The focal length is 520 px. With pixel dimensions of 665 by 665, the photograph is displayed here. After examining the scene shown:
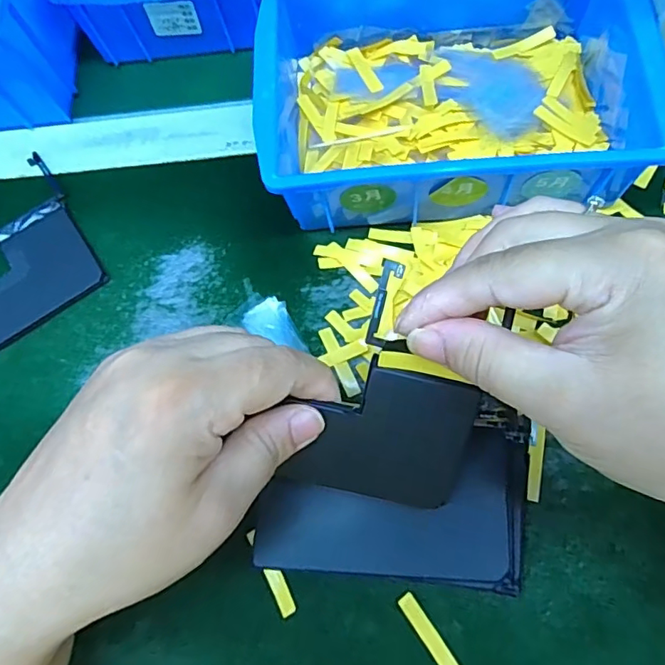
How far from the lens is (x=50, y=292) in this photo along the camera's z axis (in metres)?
0.307

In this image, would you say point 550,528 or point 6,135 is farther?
point 6,135

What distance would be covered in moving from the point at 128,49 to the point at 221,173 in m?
0.113

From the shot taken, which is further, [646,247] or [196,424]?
[196,424]

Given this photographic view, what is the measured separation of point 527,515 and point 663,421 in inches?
5.39

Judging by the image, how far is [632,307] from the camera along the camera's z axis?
0.129 meters

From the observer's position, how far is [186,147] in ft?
1.090

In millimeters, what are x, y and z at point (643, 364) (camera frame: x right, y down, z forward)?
(78, 8, 128)

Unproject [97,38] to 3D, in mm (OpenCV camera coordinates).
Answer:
(-152, -191, 336)

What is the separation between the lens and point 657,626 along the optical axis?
231 mm

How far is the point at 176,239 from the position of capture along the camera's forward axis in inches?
12.32

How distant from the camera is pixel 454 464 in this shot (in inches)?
9.14

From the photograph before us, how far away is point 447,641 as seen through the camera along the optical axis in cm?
23.7

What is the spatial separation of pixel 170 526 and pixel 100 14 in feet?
1.030

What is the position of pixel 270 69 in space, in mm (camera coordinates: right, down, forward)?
(-32, -136, 263)

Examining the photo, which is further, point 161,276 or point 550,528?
point 161,276

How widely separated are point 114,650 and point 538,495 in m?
0.206

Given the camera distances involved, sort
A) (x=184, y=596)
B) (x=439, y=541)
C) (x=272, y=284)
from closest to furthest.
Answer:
(x=439, y=541) < (x=184, y=596) < (x=272, y=284)

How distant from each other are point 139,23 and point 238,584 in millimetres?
330

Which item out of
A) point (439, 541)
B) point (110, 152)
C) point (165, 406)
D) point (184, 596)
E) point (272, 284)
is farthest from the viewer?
point (110, 152)

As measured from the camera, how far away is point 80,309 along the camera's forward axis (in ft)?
0.997

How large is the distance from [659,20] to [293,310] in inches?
9.49

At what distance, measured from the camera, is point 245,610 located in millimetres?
251
